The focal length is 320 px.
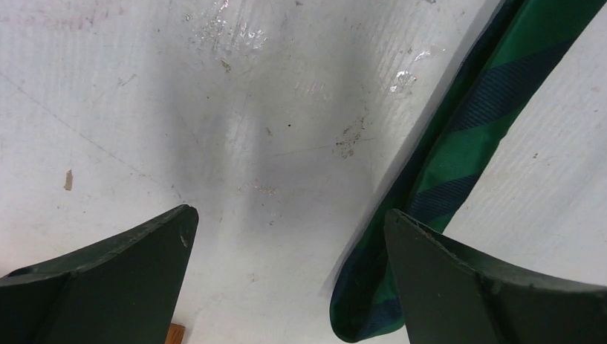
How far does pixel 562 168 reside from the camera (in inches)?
6.36

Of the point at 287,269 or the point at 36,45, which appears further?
the point at 287,269

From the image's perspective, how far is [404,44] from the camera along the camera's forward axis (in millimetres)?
133

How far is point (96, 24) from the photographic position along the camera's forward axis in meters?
0.127

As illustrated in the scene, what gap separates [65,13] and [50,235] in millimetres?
118

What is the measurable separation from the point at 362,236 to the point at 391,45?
0.099 meters

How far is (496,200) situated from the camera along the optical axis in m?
0.170

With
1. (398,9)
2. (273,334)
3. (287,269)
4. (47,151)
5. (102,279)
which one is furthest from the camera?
(273,334)

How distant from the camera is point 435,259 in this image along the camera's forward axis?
0.305 feet

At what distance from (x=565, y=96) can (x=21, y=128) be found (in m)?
0.248

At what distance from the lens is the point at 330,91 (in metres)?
0.141

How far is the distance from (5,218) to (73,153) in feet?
0.201

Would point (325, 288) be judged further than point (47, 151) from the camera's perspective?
Yes

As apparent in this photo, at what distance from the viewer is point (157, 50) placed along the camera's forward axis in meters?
0.132

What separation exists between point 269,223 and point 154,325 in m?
0.077

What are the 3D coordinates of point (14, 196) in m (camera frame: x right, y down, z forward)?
(-0.149, 0.013, 0.161)

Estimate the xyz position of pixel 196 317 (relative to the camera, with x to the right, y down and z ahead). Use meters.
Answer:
(-0.070, 0.095, 0.206)

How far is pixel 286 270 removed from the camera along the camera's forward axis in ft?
0.619

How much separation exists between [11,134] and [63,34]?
0.057 m

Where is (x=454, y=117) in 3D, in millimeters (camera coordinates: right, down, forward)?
(66, -24, 142)

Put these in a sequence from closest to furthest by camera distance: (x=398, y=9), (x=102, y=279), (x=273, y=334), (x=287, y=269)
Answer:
(x=102, y=279) → (x=398, y=9) → (x=287, y=269) → (x=273, y=334)

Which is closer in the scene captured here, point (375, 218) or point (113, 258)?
point (113, 258)

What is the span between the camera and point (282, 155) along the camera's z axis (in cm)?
15.5
